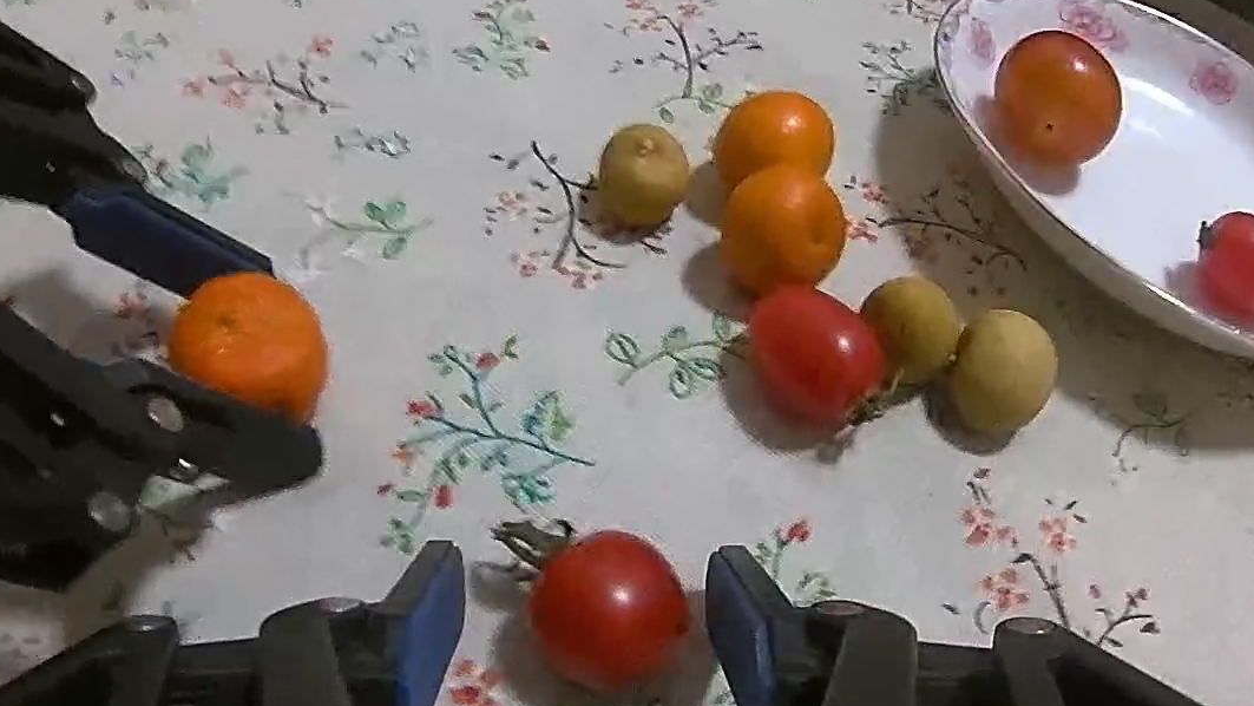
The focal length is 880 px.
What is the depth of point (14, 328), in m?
0.113
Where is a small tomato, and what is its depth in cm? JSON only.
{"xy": [606, 610], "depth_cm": 12.8}
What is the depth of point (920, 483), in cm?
18.3
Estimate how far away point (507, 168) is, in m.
0.240
